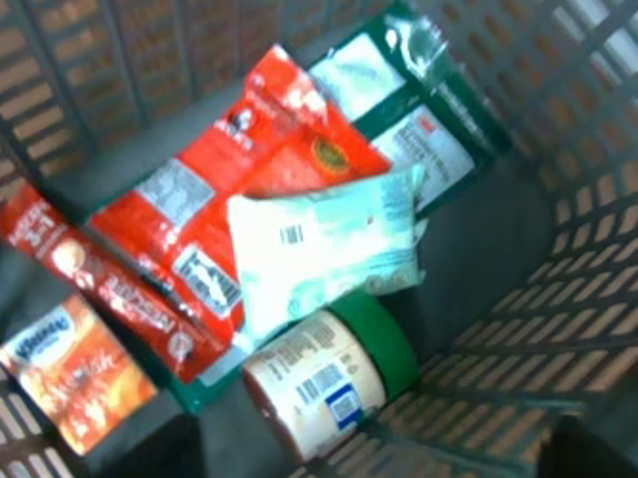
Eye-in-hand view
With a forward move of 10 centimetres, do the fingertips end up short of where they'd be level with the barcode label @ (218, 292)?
yes
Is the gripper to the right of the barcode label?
yes
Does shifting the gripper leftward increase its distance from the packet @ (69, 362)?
no
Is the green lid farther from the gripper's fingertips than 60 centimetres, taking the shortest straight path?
no
